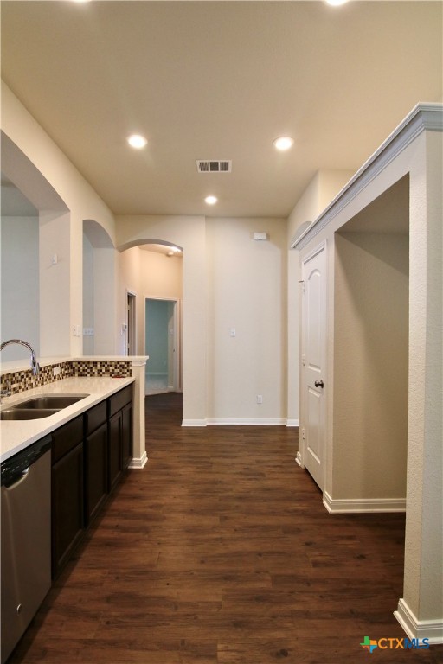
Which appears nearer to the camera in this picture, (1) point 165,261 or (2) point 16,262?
(2) point 16,262

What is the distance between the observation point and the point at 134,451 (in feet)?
10.3

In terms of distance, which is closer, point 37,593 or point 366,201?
point 37,593

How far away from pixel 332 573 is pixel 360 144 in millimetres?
3275

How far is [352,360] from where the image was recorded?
2346mm

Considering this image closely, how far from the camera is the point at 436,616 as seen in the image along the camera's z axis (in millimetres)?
1380

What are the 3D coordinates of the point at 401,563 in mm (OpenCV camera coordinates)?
(1057, 1356, 1841)

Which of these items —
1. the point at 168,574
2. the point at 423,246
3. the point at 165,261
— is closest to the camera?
the point at 423,246

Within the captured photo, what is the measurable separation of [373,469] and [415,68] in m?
2.75

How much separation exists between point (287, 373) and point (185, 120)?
11.1 feet

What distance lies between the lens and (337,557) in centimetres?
189

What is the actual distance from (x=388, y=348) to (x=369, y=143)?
6.08 feet

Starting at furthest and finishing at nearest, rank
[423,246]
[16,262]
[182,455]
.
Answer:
1. [16,262]
2. [182,455]
3. [423,246]

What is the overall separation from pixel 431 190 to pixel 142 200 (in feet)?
11.6

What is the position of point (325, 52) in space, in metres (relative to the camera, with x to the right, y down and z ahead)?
(0.63, -1.70, 1.90)

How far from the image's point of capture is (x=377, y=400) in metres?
2.35

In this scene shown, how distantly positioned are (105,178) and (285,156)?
1975 mm

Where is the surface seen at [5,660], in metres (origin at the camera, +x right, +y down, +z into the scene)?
(-0.84, 1.28, 1.22)

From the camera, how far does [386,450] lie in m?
2.35

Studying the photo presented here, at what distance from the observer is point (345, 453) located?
7.69 feet

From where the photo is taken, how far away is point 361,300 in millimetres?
2340

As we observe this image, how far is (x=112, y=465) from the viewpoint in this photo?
2.47m

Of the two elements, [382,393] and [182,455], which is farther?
[182,455]
